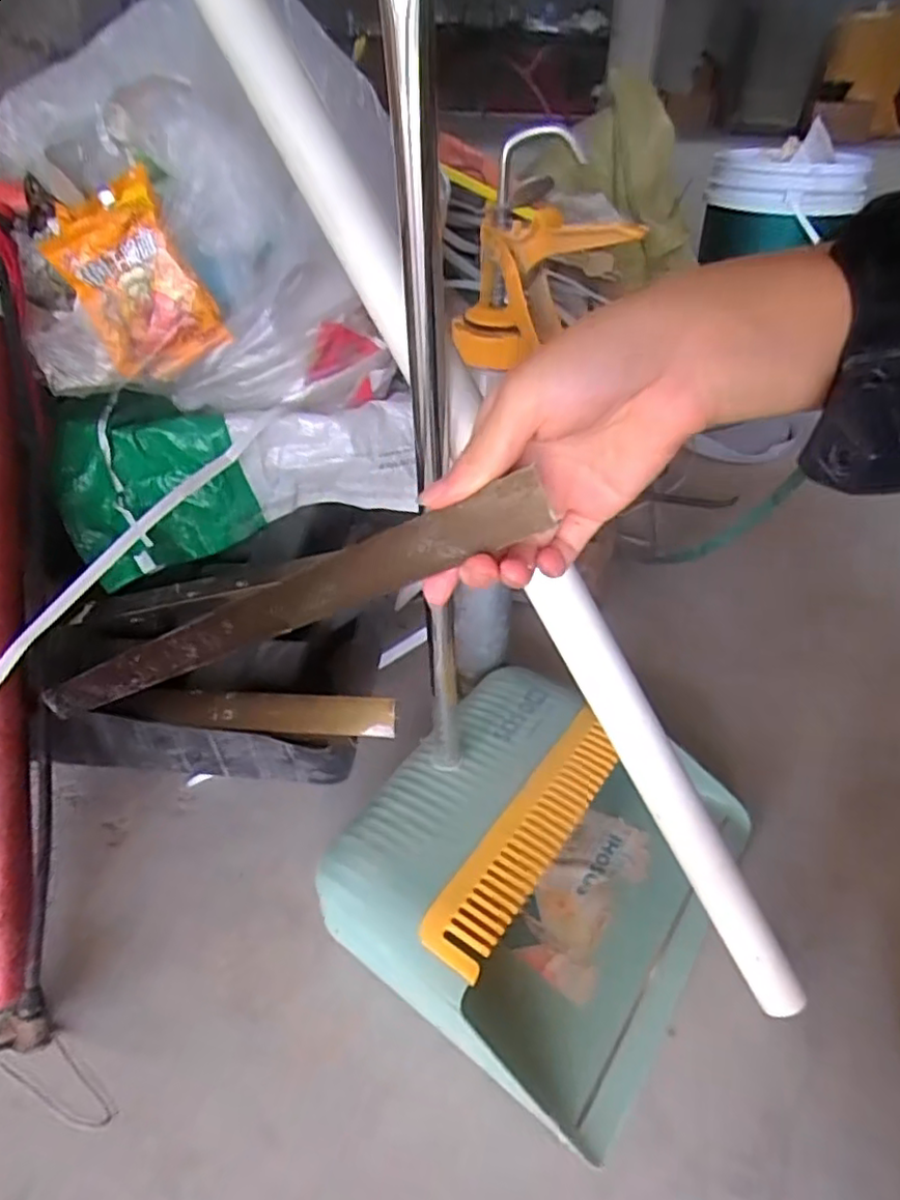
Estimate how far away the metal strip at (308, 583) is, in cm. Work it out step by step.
Opposite edges: (51, 706), (544, 495)
Real size ≈ 28.2 cm
Apparent size = √((544 - 51)² + (706 - 495)²) = 536 px
Focal length ≈ 690 px
Depth = focal length × real size / apparent size = 690 × 28.2 / 536 = 36.3 cm
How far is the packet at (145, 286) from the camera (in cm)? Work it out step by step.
Opposite edges: (84, 200), (176, 374)
Real size ≈ 15.3 cm
Apparent size = √((176 - 84)² + (374 - 200)²) = 197 px
Depth = focal length × real size / apparent size = 690 × 15.3 / 197 = 53.6 cm
